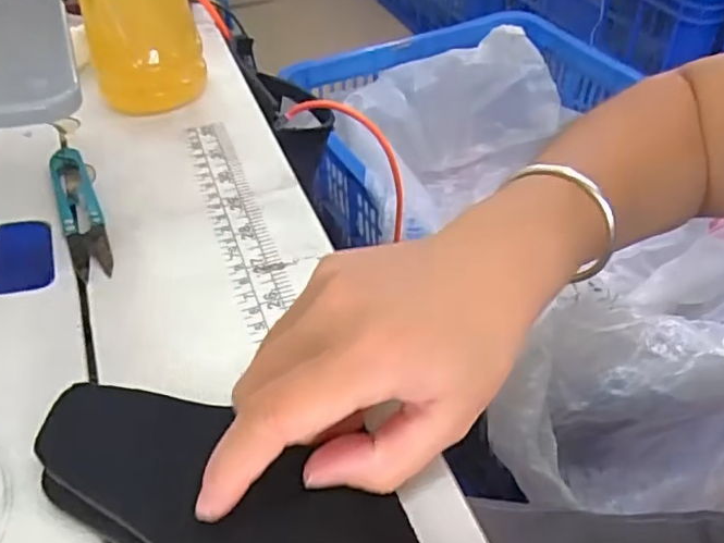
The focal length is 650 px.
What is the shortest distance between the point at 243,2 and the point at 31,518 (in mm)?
2724

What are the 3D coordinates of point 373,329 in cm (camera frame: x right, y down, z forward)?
(0.4, 1.8, 19.8)

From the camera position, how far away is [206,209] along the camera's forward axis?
0.348m

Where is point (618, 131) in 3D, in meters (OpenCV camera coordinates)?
(0.131, -0.072, 0.332)

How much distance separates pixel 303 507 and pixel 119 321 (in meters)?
0.128

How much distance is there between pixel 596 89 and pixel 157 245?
773 mm

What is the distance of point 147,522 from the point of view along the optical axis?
8.47 inches

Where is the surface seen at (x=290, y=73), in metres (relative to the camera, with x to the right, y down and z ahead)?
(-0.091, -0.251, 0.825)

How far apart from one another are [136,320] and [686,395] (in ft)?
1.221

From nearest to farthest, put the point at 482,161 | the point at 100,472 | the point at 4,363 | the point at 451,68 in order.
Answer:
the point at 100,472, the point at 4,363, the point at 451,68, the point at 482,161

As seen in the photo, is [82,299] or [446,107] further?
[446,107]

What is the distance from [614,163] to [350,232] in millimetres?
482

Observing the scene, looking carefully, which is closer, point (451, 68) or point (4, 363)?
point (4, 363)

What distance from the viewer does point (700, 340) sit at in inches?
18.35

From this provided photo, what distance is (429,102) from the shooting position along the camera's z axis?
83.8 cm

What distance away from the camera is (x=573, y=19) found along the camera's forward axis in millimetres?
1598

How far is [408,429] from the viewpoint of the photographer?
21.5 centimetres

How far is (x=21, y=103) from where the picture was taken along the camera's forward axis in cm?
24.1

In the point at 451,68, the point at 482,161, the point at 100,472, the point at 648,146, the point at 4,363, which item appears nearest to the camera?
the point at 100,472

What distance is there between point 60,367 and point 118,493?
0.233 feet

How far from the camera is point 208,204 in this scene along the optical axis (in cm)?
35.1

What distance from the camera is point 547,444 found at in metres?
0.438
